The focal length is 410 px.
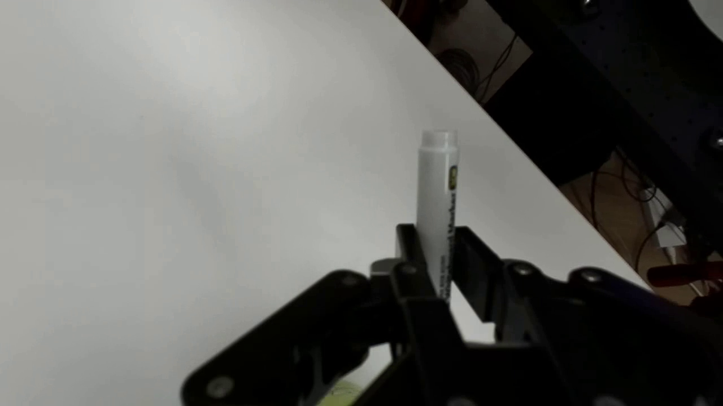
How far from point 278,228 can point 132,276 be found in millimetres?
116

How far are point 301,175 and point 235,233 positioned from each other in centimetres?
7.6

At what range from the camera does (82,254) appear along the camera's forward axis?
319 mm

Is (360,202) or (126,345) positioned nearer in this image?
(126,345)

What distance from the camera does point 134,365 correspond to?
0.306 meters

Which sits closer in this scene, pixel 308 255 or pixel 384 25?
pixel 308 255

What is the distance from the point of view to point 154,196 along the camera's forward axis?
340 millimetres

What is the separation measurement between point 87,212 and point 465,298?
31.3 centimetres

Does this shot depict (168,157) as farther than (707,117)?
No

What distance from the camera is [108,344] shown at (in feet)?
1.006

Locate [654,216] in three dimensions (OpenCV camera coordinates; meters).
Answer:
(0.917, 0.036, 1.307)

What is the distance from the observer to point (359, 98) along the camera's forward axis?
398 mm

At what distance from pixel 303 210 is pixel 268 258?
51mm

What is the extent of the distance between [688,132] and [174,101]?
0.467 meters

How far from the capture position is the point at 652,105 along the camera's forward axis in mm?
383

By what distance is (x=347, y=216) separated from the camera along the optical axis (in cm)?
36.6

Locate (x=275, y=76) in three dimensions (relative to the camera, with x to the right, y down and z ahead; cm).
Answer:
(-8.2, -12.1, 38.8)

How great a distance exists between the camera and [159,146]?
0.352 meters

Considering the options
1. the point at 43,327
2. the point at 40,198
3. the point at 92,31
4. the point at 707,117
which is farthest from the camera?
the point at 707,117

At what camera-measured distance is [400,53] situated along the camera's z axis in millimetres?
419

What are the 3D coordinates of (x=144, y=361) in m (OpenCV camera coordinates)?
(-0.162, 0.116, 0.308)

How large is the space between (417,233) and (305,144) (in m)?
0.236

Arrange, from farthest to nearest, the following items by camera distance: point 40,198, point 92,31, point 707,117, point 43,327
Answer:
point 707,117, point 92,31, point 40,198, point 43,327
